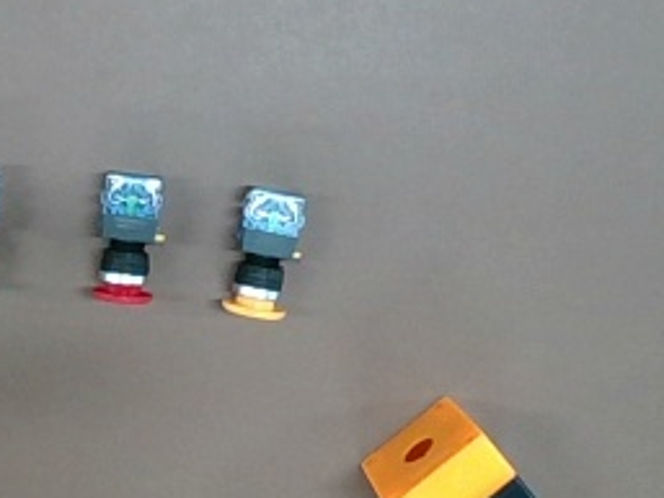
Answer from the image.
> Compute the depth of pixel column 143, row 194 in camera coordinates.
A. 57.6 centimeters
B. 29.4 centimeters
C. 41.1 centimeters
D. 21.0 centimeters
A
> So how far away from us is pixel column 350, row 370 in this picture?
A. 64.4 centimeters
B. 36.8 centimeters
A
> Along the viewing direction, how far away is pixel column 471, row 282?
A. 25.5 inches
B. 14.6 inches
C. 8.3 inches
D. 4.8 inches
A
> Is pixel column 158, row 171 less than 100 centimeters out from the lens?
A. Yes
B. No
A
